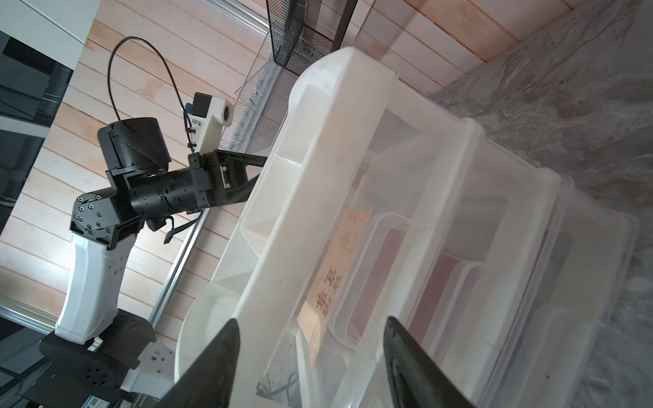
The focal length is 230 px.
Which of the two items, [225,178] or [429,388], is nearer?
[429,388]

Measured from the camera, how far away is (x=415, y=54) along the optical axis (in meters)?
0.530

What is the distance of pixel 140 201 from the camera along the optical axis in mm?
298

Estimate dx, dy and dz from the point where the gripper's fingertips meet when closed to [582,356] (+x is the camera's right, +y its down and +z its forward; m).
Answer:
(0.185, 0.049, 0.063)

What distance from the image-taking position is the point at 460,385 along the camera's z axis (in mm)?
117

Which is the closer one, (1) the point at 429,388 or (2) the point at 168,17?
(1) the point at 429,388

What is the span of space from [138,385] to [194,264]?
450mm

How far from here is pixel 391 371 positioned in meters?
0.088

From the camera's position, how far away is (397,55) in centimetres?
56.3

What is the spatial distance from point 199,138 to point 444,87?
1.895 feet

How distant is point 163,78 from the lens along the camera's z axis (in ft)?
2.201

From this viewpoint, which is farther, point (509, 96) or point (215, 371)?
point (509, 96)

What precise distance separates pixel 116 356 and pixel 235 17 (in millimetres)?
791

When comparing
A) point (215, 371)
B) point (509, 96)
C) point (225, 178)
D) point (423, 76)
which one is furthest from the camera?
point (423, 76)

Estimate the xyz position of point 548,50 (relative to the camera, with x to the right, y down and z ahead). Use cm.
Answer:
(30.9, -18.5, 30.0)

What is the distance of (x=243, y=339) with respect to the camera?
3.45 inches

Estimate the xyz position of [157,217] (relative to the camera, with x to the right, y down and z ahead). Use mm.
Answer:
(-215, 21, 315)

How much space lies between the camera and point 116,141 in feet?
0.922

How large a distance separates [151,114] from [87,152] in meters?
0.209

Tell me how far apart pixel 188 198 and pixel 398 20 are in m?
0.526

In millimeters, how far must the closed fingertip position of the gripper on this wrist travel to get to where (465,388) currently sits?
88

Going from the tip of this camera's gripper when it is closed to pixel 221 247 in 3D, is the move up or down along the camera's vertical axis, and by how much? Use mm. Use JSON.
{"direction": "down", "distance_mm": 97}

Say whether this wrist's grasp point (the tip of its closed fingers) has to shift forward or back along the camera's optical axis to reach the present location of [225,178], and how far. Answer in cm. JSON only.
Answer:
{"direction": "forward", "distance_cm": 18.0}

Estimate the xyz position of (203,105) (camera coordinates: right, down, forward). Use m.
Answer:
(-0.139, -0.113, 0.289)

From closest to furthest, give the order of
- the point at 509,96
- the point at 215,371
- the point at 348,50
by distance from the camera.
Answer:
1. the point at 215,371
2. the point at 348,50
3. the point at 509,96

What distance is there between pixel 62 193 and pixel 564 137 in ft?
3.554

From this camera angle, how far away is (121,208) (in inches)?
11.61
